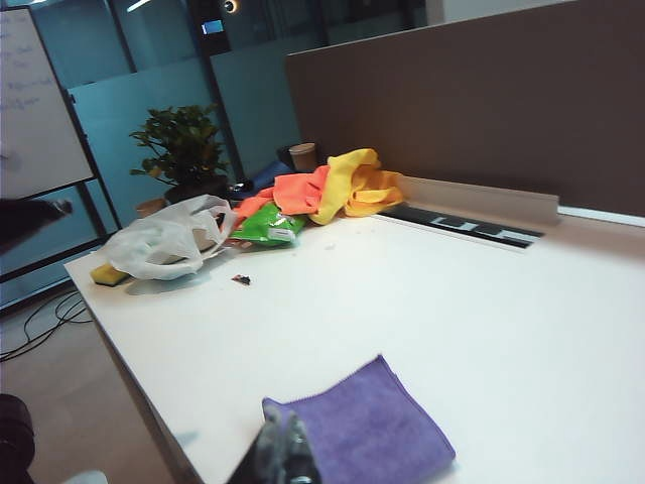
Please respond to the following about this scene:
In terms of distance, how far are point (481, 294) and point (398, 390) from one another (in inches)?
8.82

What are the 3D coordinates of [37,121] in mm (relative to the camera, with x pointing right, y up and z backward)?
(-1466, 601, -2322)

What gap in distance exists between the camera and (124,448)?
1571 mm

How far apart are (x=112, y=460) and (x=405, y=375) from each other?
1.413 m

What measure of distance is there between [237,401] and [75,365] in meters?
1.947

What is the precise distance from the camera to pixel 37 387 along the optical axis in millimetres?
2029

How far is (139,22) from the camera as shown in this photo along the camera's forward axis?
2913mm

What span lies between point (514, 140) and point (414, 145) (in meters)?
0.227

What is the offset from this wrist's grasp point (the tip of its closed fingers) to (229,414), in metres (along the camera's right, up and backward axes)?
(-0.104, -0.161, -0.428)

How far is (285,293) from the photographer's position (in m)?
0.751

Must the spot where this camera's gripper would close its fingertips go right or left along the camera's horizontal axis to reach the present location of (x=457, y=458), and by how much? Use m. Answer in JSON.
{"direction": "right", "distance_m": 0.124}

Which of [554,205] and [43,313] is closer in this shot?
[554,205]

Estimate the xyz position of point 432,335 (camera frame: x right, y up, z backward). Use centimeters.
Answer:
(13.2, -11.9, -57.7)

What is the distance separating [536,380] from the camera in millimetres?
474

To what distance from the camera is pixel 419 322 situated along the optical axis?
23.92 inches

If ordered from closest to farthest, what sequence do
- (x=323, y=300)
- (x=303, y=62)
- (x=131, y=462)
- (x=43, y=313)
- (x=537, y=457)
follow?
(x=537, y=457), (x=323, y=300), (x=303, y=62), (x=131, y=462), (x=43, y=313)

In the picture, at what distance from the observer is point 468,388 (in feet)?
1.588

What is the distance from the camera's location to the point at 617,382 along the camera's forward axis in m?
0.449

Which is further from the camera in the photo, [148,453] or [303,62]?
[148,453]

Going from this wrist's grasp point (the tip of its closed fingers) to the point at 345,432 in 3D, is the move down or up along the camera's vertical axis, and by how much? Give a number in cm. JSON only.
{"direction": "down", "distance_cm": 15.1}

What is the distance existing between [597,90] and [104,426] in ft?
6.016

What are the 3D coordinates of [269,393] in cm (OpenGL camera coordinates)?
(-6.9, -18.1, -54.2)

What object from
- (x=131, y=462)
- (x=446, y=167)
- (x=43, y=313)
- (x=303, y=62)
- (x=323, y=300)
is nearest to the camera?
(x=323, y=300)

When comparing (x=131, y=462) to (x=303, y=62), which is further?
(x=131, y=462)

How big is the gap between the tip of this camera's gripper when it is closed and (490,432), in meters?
0.396

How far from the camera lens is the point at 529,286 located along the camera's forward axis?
2.059 ft

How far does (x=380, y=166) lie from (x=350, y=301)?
0.473 metres
